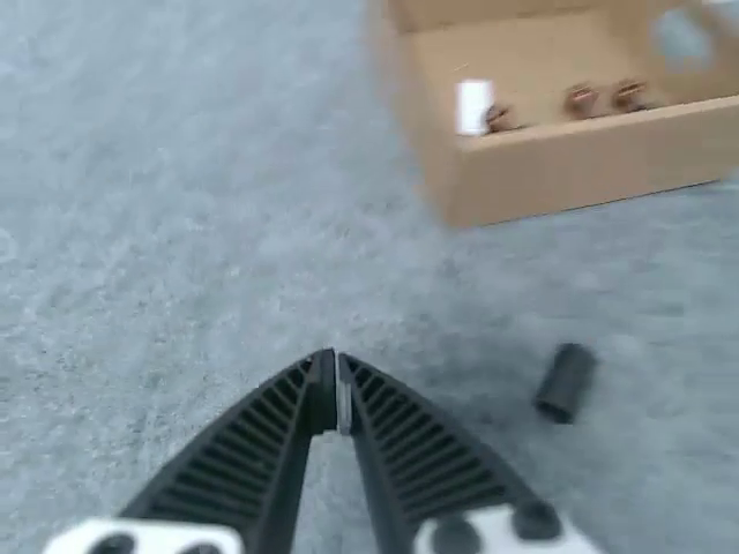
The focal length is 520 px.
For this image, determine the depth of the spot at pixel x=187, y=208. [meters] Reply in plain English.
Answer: The estimated depth of the spot at pixel x=187, y=208 from the camera is 0.259 meters.
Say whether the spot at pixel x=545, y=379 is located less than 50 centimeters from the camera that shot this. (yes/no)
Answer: yes
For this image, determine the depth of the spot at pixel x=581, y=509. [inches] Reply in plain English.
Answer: Along the camera's viewing axis, the spot at pixel x=581, y=509 is 8.0 inches out.
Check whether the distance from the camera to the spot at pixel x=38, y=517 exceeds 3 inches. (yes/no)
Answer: yes
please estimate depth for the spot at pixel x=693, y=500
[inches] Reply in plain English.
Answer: In this image, the depth of the spot at pixel x=693, y=500 is roughly 8.2 inches.
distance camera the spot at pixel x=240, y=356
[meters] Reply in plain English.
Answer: The distance between the lens and the spot at pixel x=240, y=356 is 0.224 meters.
